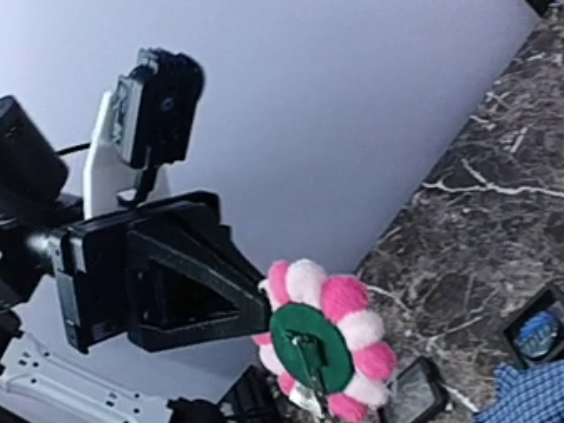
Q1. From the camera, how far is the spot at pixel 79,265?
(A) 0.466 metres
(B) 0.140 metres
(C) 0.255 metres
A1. C

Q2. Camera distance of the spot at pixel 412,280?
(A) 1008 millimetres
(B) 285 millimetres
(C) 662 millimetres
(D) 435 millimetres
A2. C

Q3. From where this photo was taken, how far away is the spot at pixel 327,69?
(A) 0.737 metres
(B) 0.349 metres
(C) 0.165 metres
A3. A

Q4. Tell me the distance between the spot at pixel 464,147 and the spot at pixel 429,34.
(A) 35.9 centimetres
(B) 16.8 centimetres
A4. B

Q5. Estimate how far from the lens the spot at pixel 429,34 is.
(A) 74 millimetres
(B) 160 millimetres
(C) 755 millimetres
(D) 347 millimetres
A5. C

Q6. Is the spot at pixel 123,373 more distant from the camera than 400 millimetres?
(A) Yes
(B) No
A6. A

